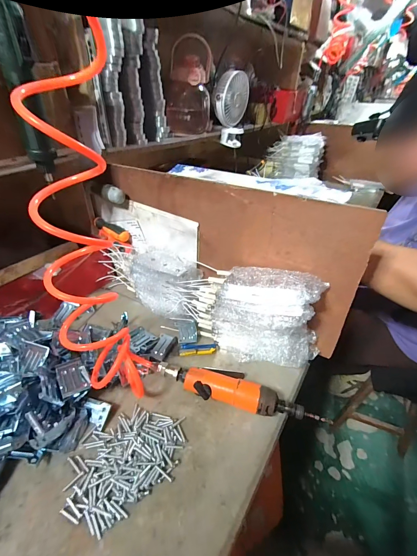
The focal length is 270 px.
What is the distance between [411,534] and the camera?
897 millimetres

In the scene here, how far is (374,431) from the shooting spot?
3.742 feet

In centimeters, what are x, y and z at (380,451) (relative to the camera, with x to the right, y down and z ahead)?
(69.4, 70.1, 108.6)

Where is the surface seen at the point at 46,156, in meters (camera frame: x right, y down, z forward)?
(-0.264, -0.198, 0.438)

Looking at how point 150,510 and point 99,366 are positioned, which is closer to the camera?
point 150,510

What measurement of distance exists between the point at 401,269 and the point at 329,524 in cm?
97.2

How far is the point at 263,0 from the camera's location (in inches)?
32.91

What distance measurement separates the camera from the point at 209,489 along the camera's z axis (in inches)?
12.89

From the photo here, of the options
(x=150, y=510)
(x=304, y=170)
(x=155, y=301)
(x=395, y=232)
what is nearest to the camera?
(x=150, y=510)

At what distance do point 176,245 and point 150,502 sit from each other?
1.347 feet

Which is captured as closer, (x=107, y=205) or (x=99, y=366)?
(x=99, y=366)

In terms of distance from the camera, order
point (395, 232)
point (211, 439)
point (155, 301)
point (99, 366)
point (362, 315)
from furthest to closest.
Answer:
1. point (362, 315)
2. point (395, 232)
3. point (155, 301)
4. point (99, 366)
5. point (211, 439)

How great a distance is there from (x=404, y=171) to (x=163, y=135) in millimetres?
630

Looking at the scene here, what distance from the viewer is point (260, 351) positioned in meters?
0.47

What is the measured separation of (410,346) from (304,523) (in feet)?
2.32

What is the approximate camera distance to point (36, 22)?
446 mm

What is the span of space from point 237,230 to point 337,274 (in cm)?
17.3

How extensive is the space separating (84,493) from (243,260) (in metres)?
0.39

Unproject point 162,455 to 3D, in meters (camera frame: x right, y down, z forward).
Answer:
(-0.060, 0.232, 0.352)

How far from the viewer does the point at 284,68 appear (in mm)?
1208

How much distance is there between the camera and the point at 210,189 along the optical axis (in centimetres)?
45.2

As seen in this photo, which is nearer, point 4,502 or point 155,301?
point 4,502

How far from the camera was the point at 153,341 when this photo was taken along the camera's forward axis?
51.2 cm
